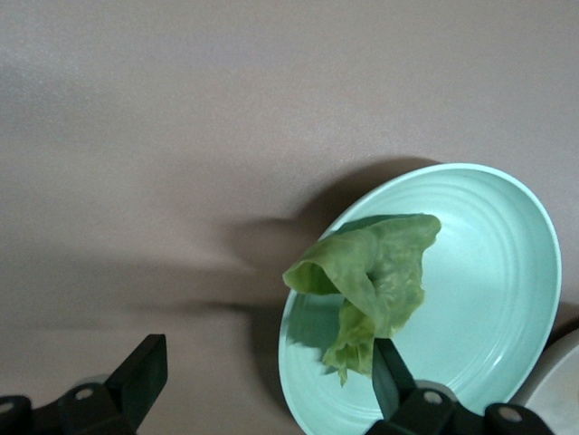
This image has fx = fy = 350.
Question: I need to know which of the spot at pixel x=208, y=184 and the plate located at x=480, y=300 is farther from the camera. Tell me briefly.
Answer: It's the plate located at x=480, y=300.

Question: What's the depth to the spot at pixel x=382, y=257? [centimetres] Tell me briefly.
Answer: Depth: 18.1 cm.

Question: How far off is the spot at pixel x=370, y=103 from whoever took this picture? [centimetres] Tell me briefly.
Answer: It's 19.2 cm away.

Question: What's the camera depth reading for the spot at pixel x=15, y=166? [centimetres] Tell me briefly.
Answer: It's about 15.0 cm away.

